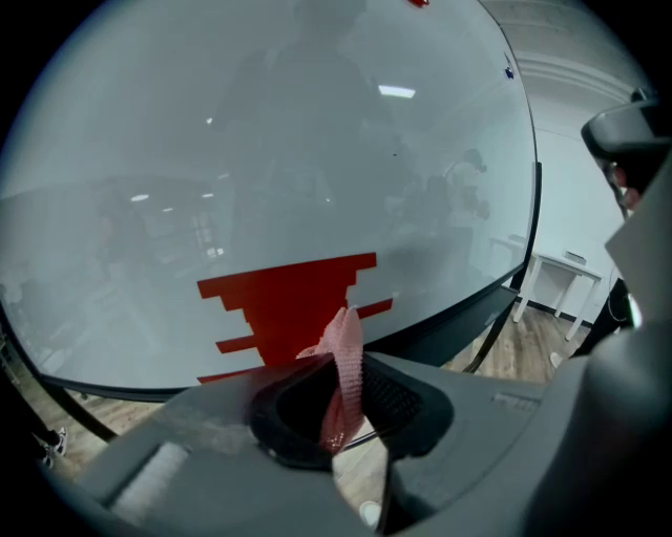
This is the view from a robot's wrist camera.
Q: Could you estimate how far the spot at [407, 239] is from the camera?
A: 12.4 cm.
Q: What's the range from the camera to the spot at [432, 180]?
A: 11.7 cm.
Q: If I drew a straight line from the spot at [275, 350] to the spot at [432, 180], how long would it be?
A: 18.5 cm.
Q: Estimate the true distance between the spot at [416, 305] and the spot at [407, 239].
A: 6.6 cm.
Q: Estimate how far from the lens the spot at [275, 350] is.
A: 10.1 cm.
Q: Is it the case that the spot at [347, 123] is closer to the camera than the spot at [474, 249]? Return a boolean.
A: True
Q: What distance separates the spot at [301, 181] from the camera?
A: 8.4 cm.
